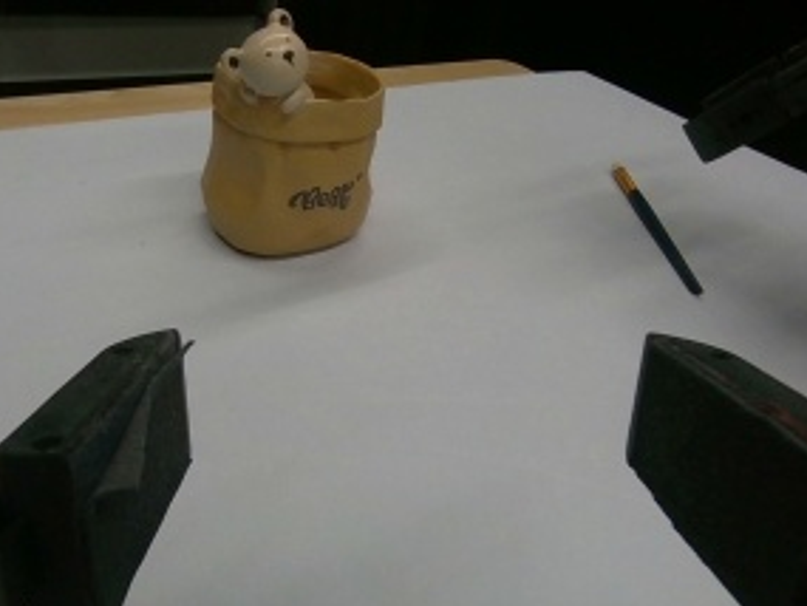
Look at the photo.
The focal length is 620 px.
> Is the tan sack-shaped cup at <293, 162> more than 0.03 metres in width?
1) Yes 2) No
1
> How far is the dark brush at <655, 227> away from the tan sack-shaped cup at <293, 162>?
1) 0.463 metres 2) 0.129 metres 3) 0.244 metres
3
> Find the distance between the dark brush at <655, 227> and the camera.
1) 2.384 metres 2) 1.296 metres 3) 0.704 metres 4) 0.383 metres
4
